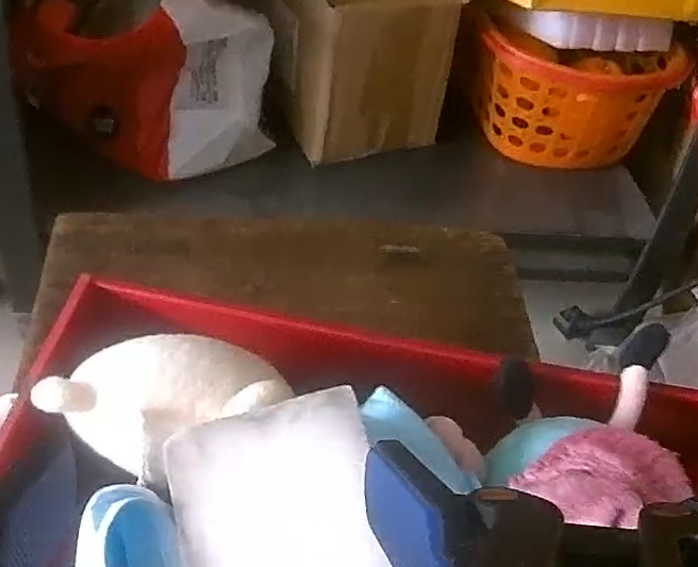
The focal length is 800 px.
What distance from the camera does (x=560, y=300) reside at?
2.519 ft

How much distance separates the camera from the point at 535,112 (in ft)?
2.270

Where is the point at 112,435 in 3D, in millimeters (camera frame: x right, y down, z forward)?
(-74, 49, 242)

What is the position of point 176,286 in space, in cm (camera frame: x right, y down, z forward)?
(-9.2, 0.2, 42.0)

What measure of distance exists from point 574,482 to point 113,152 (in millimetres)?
538

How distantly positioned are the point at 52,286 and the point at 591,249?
473 millimetres

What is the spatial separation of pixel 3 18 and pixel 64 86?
16.3 cm

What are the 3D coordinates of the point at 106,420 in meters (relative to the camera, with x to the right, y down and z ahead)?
(-0.076, 0.044, 0.243)

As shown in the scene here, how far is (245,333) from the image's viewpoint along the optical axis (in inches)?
12.05

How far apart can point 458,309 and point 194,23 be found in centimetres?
28.1

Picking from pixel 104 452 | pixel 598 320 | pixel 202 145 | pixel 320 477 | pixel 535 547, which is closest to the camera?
pixel 535 547

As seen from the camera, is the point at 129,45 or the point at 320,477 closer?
the point at 320,477

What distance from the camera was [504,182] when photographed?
715 millimetres

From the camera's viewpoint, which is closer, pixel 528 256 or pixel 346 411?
pixel 346 411

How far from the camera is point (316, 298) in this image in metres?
0.429

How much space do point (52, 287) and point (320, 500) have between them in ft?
0.816

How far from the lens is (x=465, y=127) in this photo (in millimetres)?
753

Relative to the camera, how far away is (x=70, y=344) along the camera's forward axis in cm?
28.8

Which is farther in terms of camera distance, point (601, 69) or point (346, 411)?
point (601, 69)

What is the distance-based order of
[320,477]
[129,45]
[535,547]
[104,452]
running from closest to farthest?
[535,547]
[320,477]
[104,452]
[129,45]

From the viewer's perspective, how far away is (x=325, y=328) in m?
0.303

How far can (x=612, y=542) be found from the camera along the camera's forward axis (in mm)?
94

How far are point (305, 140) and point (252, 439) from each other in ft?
1.593
